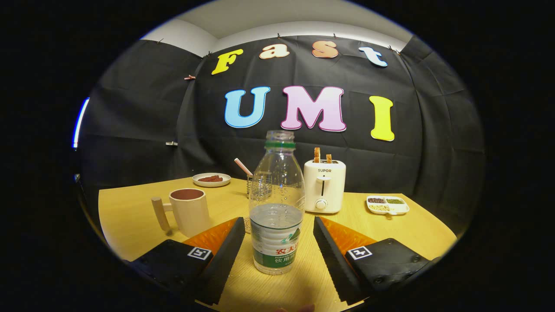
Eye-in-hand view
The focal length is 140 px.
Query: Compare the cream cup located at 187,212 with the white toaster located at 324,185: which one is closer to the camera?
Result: the cream cup
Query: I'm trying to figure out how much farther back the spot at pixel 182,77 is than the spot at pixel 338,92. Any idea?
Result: 21.0 centimetres
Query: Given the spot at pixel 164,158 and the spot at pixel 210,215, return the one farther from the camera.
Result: the spot at pixel 164,158
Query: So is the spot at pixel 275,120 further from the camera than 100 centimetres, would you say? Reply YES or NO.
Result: NO
